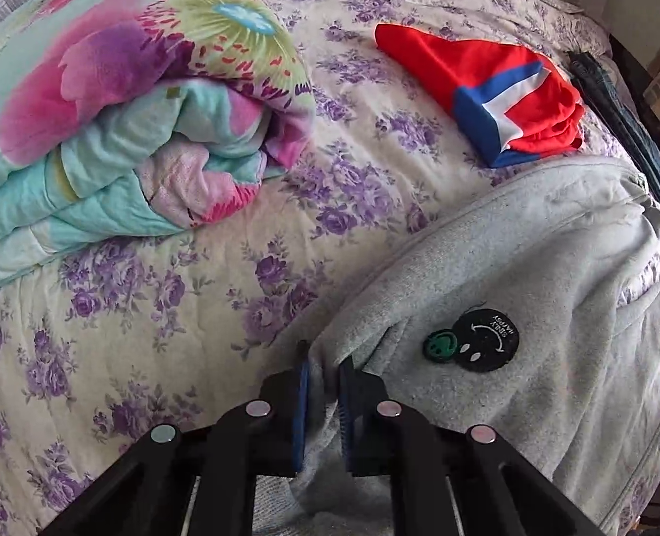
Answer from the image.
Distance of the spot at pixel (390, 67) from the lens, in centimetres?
26 cm

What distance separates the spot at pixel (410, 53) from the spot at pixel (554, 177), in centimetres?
19 cm

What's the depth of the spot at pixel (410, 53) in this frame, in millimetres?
248 mm

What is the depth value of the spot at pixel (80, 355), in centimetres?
13 cm

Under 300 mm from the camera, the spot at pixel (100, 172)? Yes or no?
yes

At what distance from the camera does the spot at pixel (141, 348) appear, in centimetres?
14 cm

